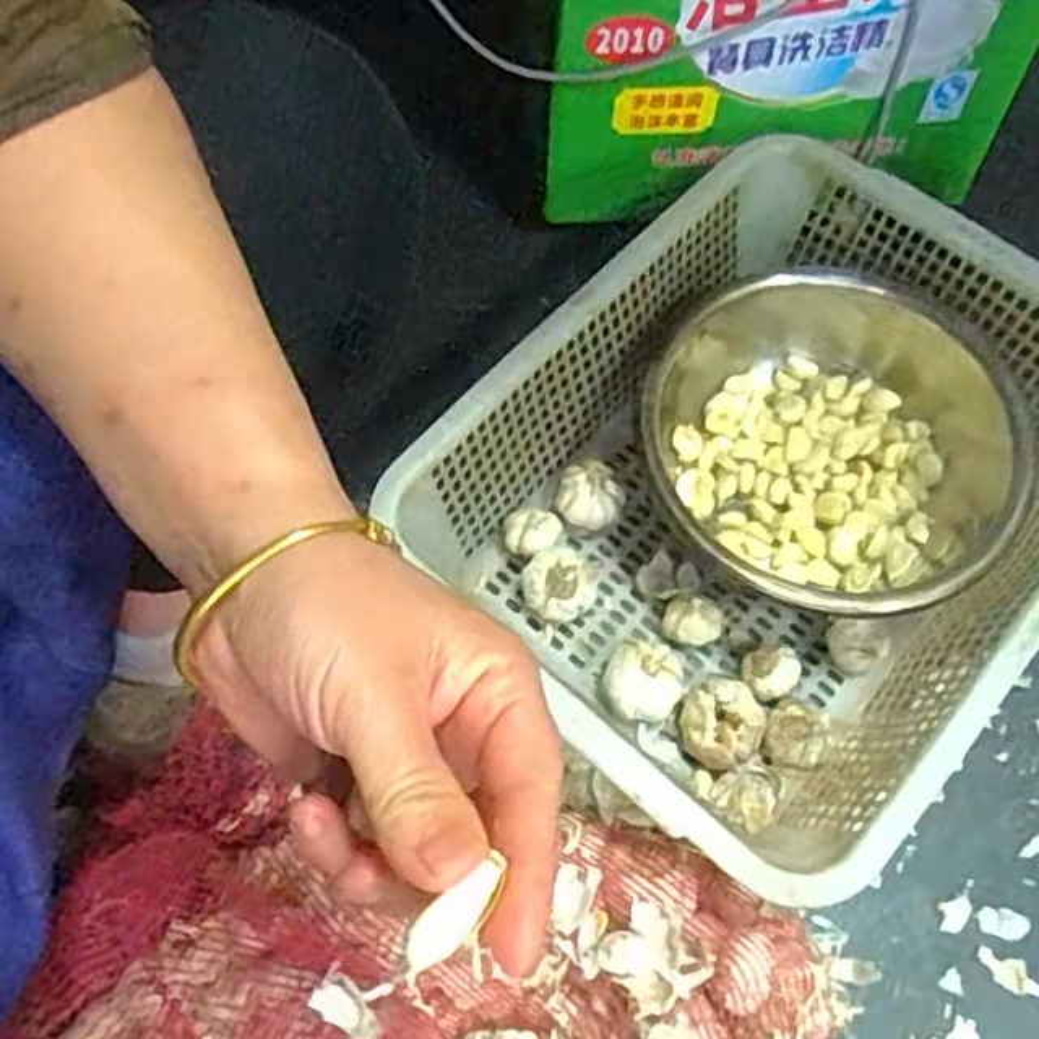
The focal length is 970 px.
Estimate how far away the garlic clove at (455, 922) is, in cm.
21.9
